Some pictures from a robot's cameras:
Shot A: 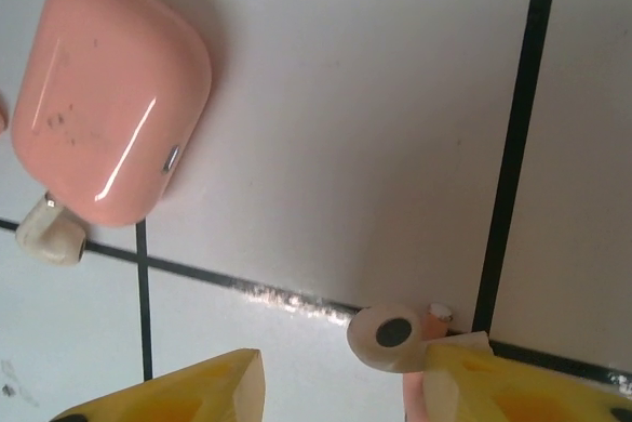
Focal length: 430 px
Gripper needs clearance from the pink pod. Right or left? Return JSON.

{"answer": "left"}

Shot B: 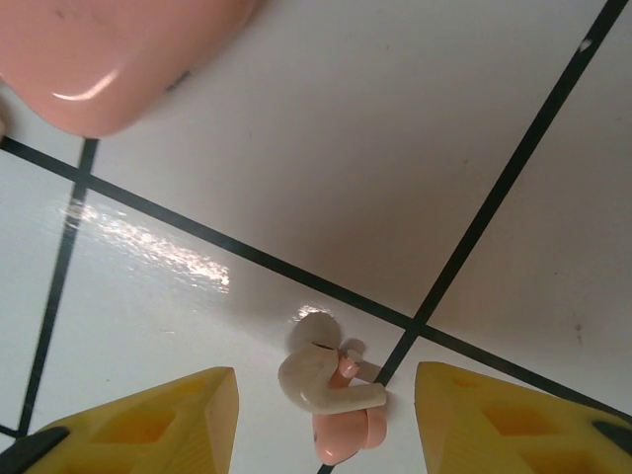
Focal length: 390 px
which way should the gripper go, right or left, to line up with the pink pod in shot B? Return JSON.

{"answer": "left"}

